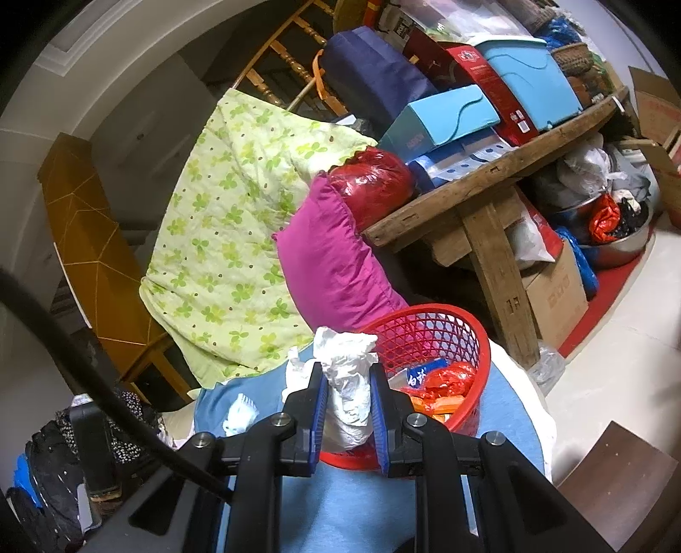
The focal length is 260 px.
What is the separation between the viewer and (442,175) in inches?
18.03

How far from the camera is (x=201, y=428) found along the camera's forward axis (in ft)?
2.645

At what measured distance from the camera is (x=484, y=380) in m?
0.194

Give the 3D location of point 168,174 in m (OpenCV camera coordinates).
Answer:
(-2.441, -1.735, 2.696)

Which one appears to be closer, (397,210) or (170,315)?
(397,210)

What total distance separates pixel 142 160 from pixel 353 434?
360.4cm

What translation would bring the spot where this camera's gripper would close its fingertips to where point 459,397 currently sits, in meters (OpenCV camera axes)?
(0.112, 0.061, 0.100)

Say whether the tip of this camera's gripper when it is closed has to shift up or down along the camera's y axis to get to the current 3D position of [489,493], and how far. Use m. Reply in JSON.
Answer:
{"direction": "down", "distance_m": 0.020}

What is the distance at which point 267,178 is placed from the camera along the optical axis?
0.852m

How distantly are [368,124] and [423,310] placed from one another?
1.908ft

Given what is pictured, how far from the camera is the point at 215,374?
4.093ft

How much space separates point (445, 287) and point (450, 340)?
0.617 m

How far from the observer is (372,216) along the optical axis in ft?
1.599

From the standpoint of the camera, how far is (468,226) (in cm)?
48.8

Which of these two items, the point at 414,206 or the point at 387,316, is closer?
the point at 387,316

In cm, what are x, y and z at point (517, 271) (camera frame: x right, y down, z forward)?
(41.0, -6.7, 52.0)

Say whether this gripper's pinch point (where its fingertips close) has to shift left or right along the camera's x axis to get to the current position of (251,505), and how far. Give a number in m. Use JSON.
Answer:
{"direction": "left", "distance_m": 0.024}

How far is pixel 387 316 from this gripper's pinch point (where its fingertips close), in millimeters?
260

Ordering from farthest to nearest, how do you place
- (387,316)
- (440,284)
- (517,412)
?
(440,284)
(387,316)
(517,412)

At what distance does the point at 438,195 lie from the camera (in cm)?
43.8

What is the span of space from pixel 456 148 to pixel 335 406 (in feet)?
1.933

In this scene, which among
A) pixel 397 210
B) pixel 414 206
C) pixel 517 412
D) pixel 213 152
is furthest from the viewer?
pixel 213 152

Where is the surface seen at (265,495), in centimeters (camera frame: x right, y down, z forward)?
(-2.0, 4.9, 5.0)

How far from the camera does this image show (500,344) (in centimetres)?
58.5

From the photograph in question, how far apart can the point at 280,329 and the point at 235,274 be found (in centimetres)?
37.3

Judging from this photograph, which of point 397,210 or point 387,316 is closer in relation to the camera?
point 387,316

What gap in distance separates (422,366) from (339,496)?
217 mm
